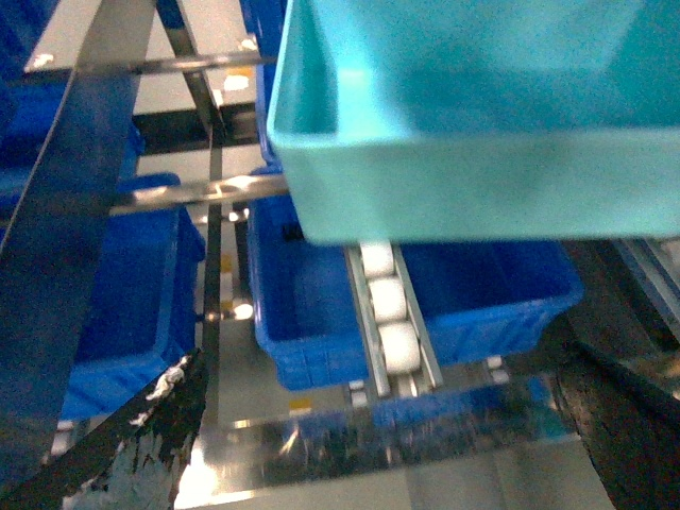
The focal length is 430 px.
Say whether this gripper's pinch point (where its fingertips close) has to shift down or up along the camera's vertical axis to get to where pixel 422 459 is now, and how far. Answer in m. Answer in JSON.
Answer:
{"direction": "down", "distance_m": 0.084}

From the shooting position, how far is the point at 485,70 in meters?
0.442

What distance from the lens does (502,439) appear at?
0.779ft

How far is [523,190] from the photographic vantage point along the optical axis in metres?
0.262

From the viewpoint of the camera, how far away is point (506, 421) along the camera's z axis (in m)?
0.243

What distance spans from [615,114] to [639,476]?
0.428 m

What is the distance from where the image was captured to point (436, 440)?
0.238 metres

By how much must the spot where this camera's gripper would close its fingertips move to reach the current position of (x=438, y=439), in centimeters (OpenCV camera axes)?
(4.1, 7.5, 13.8)

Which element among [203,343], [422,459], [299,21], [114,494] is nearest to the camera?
[114,494]

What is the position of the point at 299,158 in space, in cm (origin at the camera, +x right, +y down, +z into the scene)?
(-2.7, -5.8, 23.7)

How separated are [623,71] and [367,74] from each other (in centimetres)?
24.9

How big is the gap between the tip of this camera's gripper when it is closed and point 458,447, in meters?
0.165

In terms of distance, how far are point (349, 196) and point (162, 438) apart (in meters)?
0.210

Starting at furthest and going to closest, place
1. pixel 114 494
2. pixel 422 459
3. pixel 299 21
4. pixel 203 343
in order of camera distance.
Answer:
pixel 203 343 > pixel 299 21 > pixel 422 459 > pixel 114 494

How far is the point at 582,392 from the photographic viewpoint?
3.59 inches

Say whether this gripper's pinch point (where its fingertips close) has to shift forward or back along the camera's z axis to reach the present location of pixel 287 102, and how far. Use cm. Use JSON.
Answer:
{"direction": "forward", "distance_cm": 16.2}

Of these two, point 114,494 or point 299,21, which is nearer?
point 114,494

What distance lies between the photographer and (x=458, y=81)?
435 mm

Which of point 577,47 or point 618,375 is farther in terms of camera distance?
point 577,47

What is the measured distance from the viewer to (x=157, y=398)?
0.078 metres

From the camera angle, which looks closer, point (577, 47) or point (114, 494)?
point (114, 494)

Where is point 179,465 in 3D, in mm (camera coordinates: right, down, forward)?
(-33, 40, 85)

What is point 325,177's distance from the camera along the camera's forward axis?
0.834ft

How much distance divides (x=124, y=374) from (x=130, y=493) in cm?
53.0

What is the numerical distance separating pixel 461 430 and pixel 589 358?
168mm

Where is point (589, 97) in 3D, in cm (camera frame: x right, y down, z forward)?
(23.7, -16.5, 42.1)

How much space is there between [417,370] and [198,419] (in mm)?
196
